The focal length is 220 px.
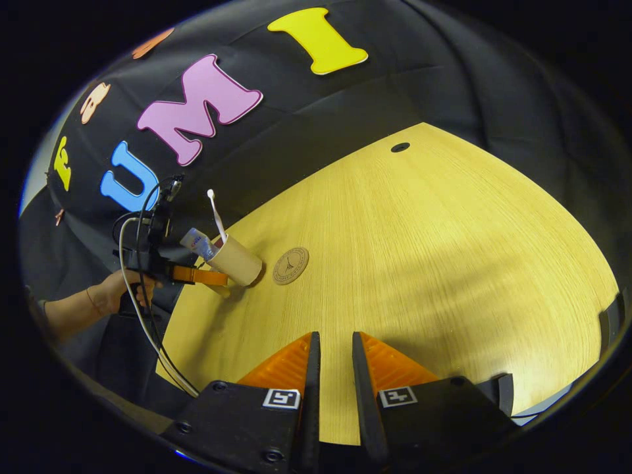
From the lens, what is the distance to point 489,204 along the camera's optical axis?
0.681 ft

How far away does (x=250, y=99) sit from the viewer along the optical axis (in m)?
0.451

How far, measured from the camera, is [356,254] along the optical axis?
31.2 cm

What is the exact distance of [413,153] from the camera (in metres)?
0.415

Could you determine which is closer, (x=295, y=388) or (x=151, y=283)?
(x=295, y=388)

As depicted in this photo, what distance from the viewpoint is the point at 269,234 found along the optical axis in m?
0.559

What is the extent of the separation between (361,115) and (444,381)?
66.5cm

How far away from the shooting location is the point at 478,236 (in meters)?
0.196

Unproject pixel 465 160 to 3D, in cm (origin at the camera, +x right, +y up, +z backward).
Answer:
(26.7, 16.1, -29.0)

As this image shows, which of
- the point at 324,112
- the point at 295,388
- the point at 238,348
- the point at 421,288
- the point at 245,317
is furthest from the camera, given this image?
the point at 324,112

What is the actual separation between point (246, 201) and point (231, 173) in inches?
5.50

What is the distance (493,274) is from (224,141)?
707 millimetres

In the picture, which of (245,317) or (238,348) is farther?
(245,317)

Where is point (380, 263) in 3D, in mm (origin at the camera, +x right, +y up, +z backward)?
(86, -39, -272)

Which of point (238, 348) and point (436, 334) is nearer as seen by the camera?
point (436, 334)

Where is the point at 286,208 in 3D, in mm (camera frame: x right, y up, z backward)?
(-86, 95, -609)

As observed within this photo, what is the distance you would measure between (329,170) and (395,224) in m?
0.390

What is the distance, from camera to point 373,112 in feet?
1.666

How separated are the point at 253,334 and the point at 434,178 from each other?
44.1 centimetres

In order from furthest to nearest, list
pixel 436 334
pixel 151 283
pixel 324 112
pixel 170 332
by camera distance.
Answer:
1. pixel 170 332
2. pixel 324 112
3. pixel 151 283
4. pixel 436 334

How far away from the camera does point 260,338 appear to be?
30.8cm

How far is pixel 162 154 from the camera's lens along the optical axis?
1.691 ft

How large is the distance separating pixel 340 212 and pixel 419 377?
37.3 centimetres
